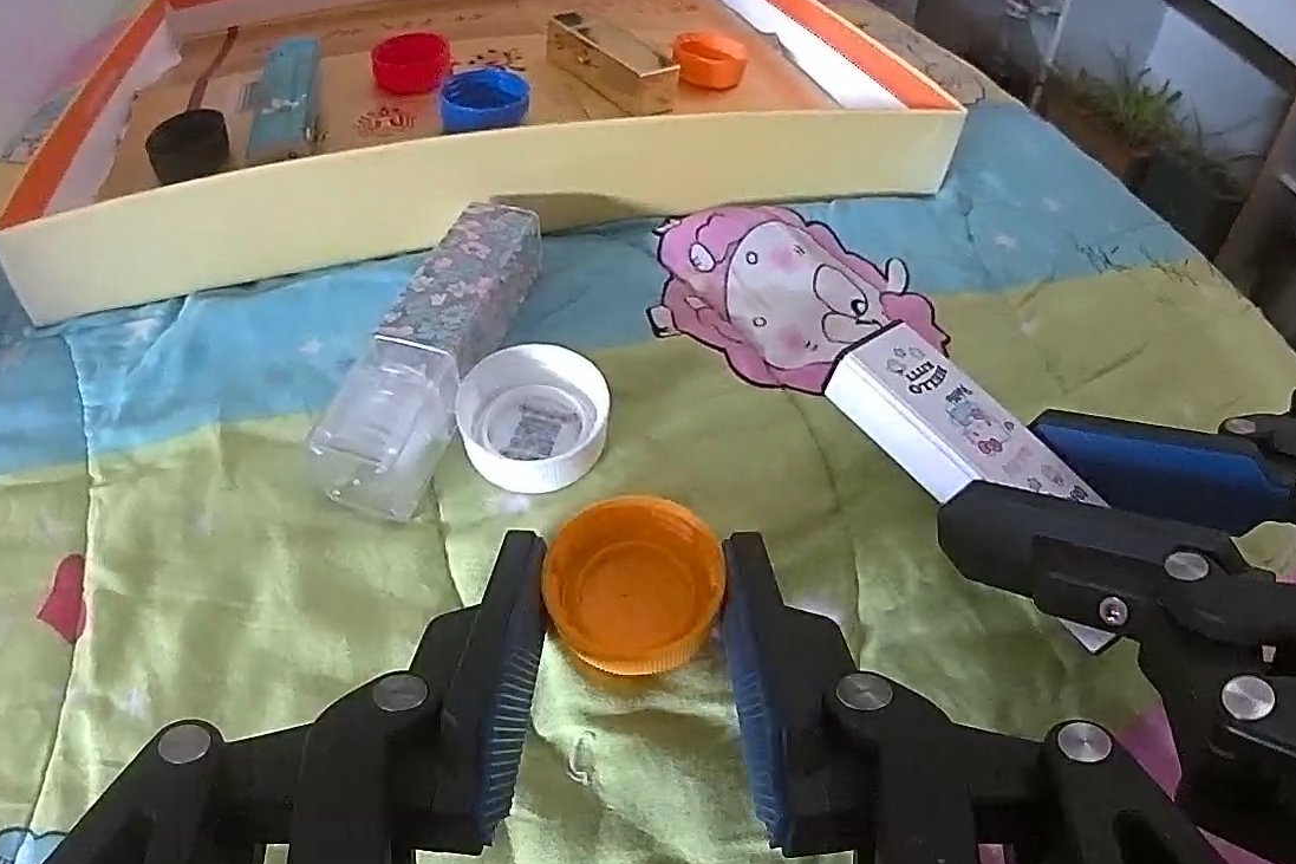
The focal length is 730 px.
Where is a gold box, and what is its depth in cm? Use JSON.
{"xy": [610, 62], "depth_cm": 24.6}
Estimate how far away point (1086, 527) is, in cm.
9.7
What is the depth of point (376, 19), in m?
0.309
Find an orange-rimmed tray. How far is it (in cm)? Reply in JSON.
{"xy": [475, 169], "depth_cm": 17.5}
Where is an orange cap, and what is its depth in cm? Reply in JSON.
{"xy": [636, 596], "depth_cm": 12.1}
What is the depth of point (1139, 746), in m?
0.105
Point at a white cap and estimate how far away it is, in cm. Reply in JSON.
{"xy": [533, 416], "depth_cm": 14.7}
